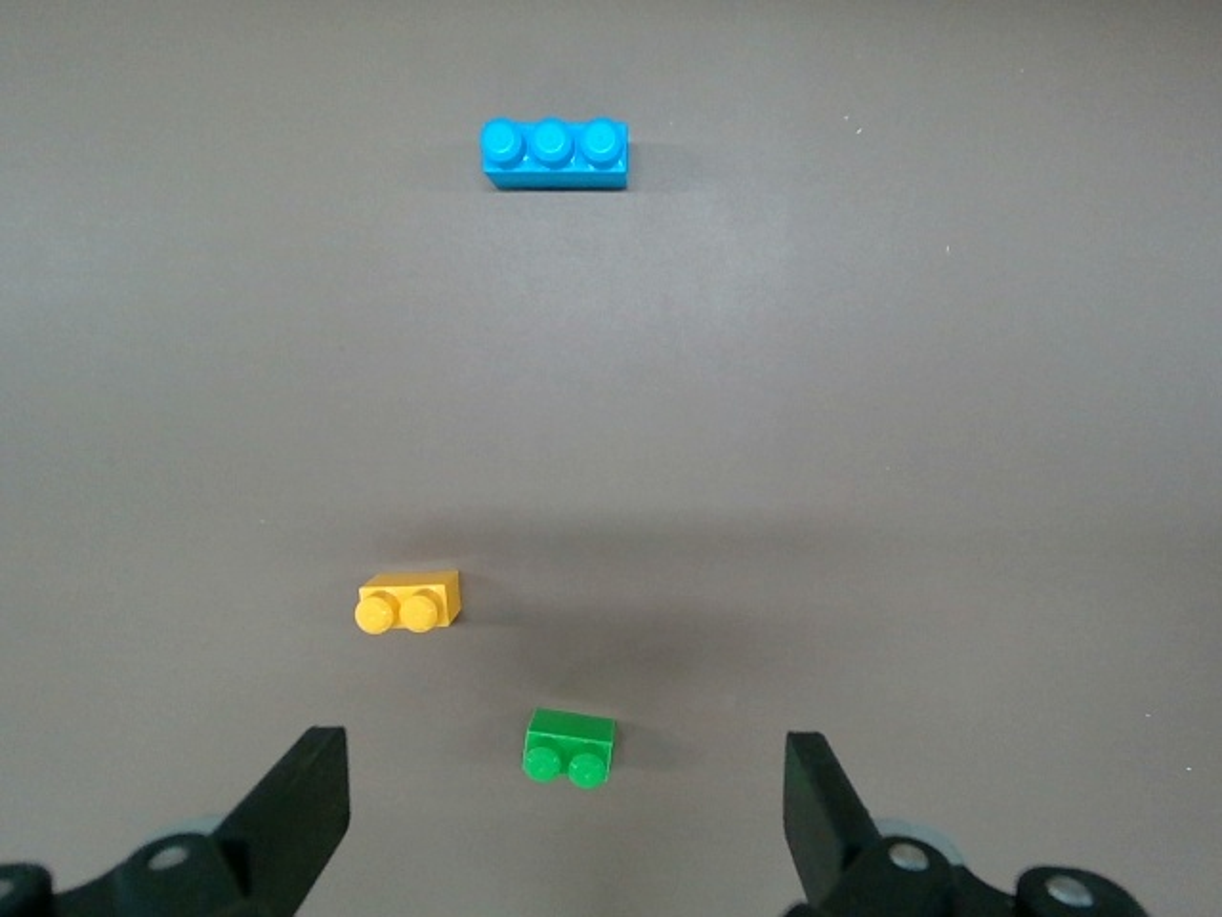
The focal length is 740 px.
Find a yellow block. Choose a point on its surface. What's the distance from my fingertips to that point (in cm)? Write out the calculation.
Where the fingertips would meet: pixel (570, 746), depth ≈ 16.4 cm
Yellow block: pixel (417, 602), depth ≈ 50.4 cm
Ahead = object depth - fingertip depth = 50.4 - 16.4 = 34.0 cm
Right of the fingertips ≈ -12.6 cm
Down from the fingertips ≈ 3.0 cm
Total distance = √(ahead² + right² + down²) = √(34.0² + (-12.6)² + 3.0²) = 36.4 cm
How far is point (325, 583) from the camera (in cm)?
56.1
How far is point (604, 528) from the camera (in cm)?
54.8
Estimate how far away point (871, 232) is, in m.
0.514
